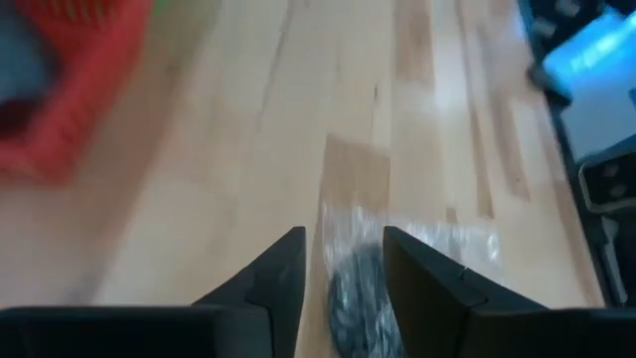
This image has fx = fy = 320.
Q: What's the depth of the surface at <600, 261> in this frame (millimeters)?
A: Its depth is about 256 mm.
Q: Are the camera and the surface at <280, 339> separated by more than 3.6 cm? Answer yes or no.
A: yes
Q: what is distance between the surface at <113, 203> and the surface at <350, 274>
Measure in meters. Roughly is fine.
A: The distance is about 0.12 m.
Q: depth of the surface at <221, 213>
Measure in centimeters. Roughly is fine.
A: 16 cm or so.
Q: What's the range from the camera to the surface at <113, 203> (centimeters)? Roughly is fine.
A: Roughly 14 cm.
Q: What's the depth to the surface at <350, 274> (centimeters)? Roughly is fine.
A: The camera is 17 cm from the surface at <350, 274>.
